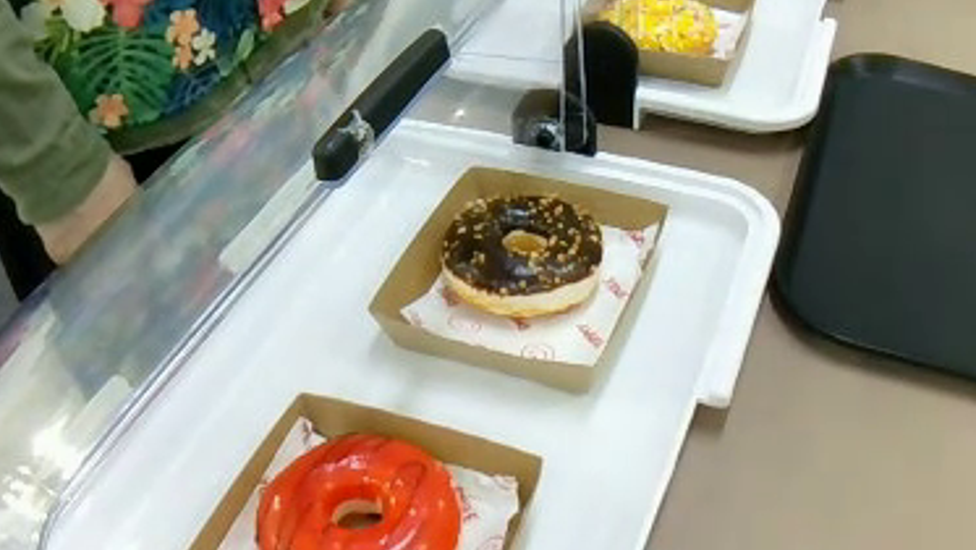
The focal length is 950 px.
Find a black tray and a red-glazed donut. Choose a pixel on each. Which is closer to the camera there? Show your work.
Black tray: pixel (969, 237), depth: about 56.1 cm
Red-glazed donut: pixel (357, 519), depth: about 43.0 cm
Comparison: 43.0 < 56.1
Closer: red-glazed donut
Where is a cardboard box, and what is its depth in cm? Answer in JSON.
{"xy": [417, 271], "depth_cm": 54.6}
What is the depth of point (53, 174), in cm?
62.6
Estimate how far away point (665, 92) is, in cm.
66.6
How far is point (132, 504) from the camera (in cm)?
47.1
